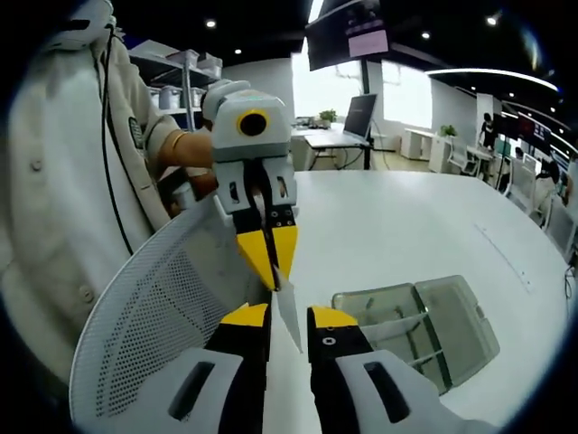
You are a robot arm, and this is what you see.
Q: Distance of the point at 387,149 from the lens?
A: 417.2 centimetres
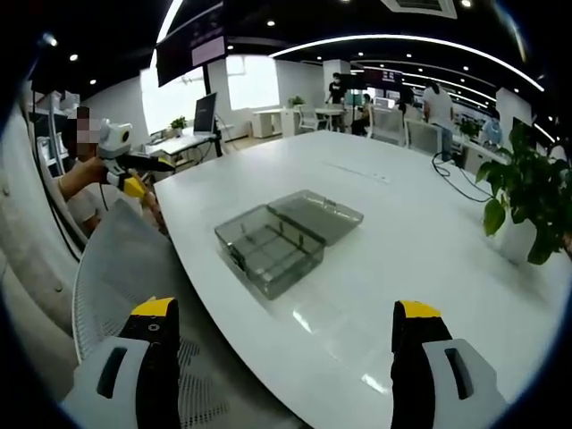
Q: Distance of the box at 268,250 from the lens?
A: 33.0 centimetres
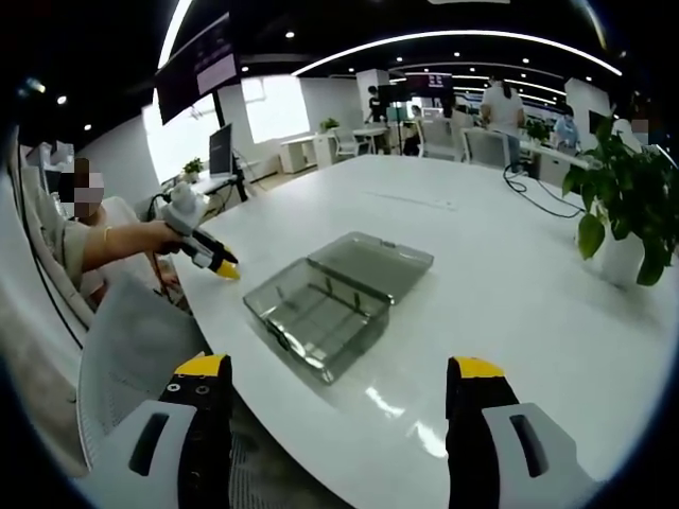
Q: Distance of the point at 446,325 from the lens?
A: 25.0 centimetres
